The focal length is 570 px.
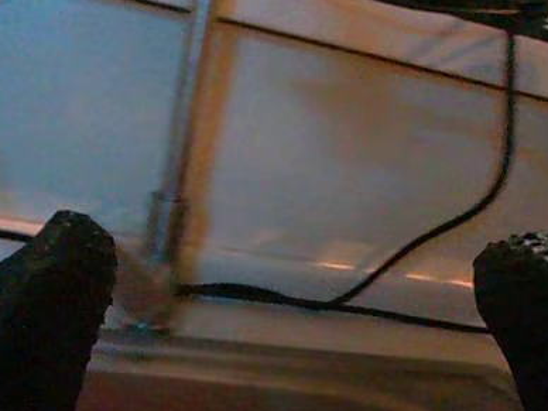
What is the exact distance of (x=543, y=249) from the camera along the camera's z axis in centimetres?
9.3

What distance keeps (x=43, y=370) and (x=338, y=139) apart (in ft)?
1.116

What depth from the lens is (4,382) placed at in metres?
0.064

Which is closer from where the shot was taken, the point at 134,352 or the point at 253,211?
the point at 134,352

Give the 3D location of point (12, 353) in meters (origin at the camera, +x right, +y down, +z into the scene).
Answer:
(-0.031, 0.017, 0.066)

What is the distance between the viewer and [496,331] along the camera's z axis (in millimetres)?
99

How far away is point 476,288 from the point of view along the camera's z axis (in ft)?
0.348

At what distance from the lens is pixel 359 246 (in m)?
0.437

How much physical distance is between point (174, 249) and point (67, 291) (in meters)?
0.289

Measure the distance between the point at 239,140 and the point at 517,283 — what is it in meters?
0.304

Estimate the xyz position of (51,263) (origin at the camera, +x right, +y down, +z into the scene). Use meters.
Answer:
(-0.032, 0.008, 0.081)

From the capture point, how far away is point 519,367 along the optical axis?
0.300 feet

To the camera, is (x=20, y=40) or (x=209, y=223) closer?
(x=20, y=40)

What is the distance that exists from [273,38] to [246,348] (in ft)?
0.649

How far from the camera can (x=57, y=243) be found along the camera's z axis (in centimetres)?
8.7

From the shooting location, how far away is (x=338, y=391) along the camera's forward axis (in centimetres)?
35.9

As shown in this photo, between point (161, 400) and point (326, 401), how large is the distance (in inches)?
3.98

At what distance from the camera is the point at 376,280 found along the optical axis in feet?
1.464

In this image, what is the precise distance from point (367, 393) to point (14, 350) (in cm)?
32.5

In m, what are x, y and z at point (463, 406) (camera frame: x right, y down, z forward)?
(0.120, 0.127, 0.366)
